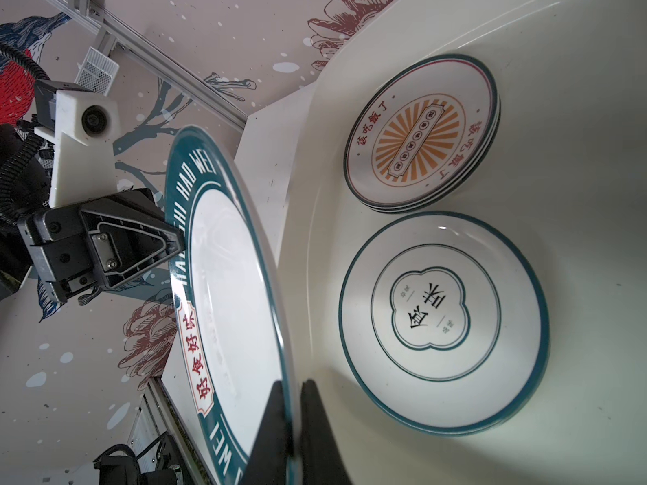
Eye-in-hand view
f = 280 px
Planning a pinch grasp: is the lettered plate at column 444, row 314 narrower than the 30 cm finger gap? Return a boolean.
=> True
